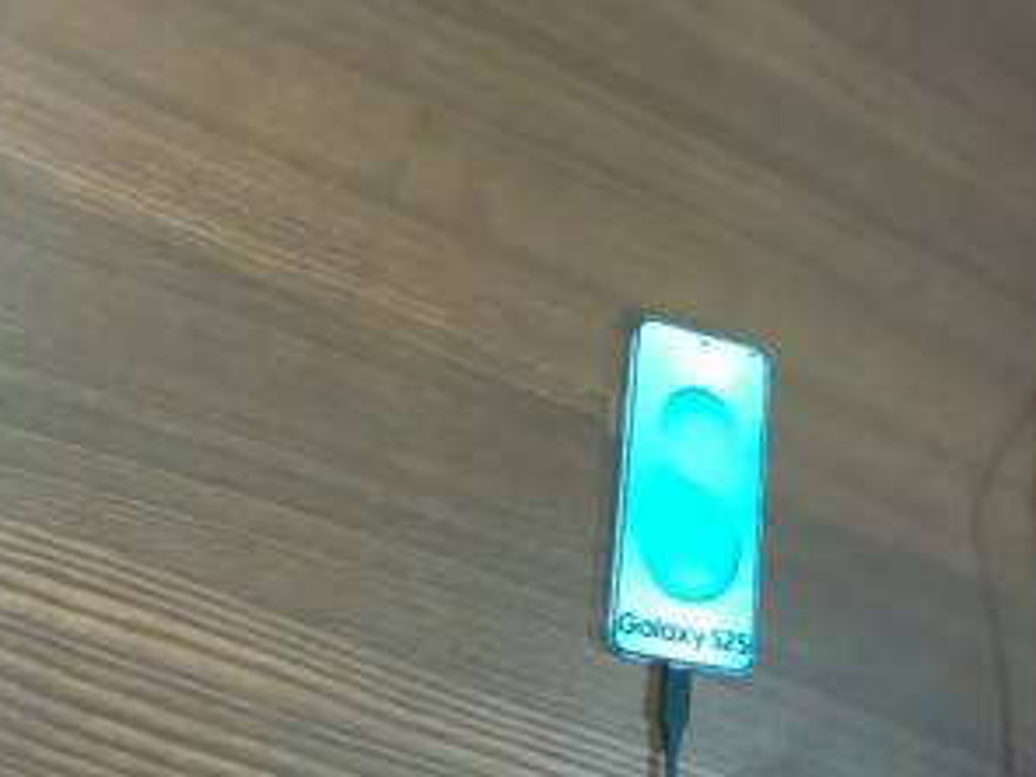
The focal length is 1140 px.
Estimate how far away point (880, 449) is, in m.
0.533
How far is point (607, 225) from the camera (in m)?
0.499
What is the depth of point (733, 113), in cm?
53.7
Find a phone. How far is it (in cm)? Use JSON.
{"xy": [698, 379], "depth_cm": 49.3}
